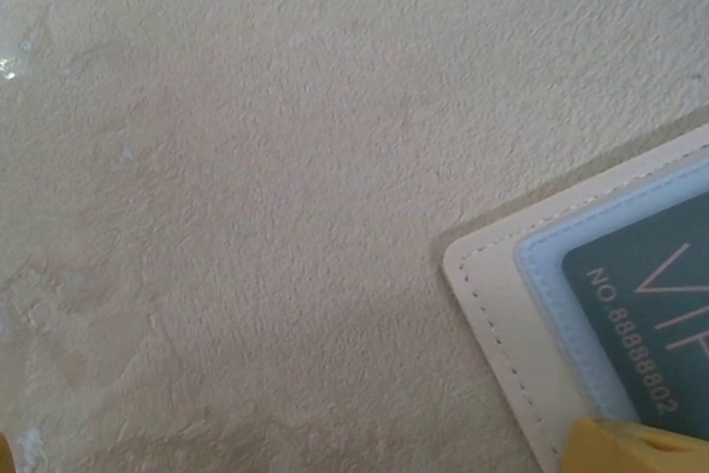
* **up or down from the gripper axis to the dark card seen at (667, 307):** up
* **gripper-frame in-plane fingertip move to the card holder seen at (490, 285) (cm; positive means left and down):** -4, -2
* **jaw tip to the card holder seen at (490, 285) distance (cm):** 5
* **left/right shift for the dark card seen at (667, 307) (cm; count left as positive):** -6
